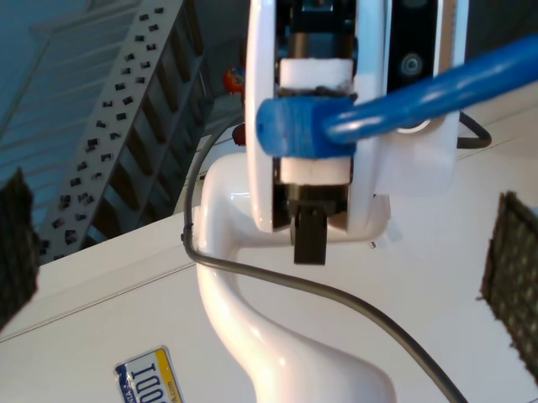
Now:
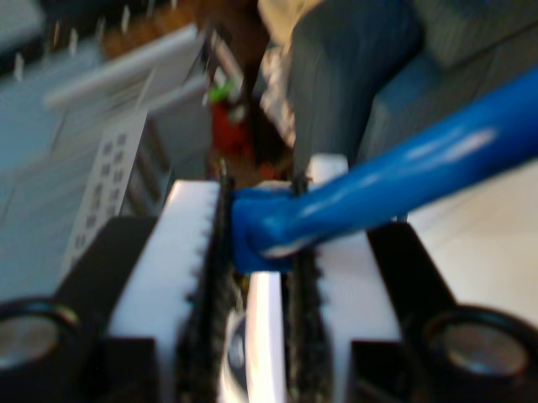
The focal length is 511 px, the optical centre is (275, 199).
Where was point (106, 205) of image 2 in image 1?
[138, 75]
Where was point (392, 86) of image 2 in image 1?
out of view
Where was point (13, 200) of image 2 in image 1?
[48, 54]
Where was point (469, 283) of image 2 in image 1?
[487, 198]
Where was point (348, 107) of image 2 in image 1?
out of view
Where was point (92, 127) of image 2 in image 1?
out of view
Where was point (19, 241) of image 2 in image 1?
[51, 97]
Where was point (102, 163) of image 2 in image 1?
[138, 31]
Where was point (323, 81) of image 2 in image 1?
out of view
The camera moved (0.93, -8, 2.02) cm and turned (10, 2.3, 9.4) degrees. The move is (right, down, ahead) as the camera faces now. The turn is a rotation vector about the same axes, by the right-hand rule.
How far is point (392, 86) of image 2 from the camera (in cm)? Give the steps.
Match in image 1: out of view, so can't triangulate
Depth by eye ≈ 102.0 cm
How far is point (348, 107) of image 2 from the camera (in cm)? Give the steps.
Match in image 1: out of view, so can't triangulate
Depth by eye ≈ 97.9 cm
